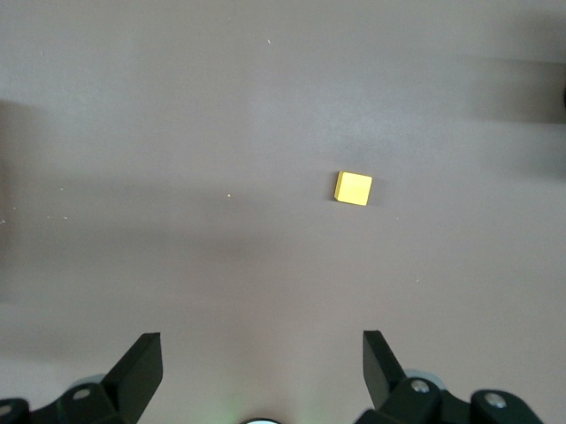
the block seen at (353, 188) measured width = 5.9 cm
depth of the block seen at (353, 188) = 57.7 cm
